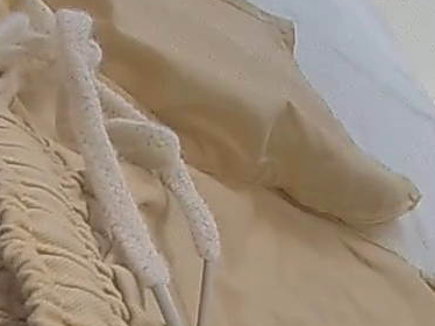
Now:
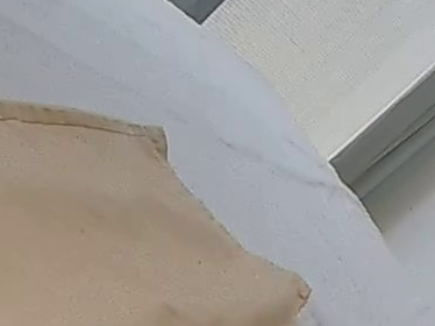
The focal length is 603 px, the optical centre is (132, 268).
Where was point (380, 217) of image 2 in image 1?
out of view
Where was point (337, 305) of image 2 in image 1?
out of view
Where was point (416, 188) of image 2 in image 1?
out of view
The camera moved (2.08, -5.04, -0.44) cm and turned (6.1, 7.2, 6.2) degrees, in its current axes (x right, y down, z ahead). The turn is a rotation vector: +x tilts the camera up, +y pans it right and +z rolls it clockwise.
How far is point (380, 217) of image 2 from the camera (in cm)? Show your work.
Same point in image 1: out of view, so can't triangulate
Estimated depth ≈ 213.9 cm
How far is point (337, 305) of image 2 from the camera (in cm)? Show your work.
Same point in image 1: out of view, so can't triangulate
Estimated depth ≈ 69.1 cm
